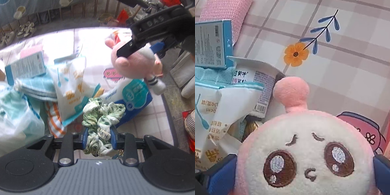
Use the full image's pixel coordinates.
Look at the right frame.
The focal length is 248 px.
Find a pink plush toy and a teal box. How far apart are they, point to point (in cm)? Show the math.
Pink plush toy: at (308, 164), depth ≈ 11.5 cm
Teal box: at (201, 45), depth ≈ 35.1 cm
Offset in the image plane ≈ 19.9 cm
Depth offset = 35.1 − 11.5 = 23.6 cm
Total distance = √(offset in the image plane² + depth offset²) = √(19.9² + 23.6²) = 30.9 cm
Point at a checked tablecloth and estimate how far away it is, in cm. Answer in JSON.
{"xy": [350, 9], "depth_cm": 31.8}
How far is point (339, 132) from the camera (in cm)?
12.5
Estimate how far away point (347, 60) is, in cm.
30.1
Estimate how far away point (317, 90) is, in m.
0.304
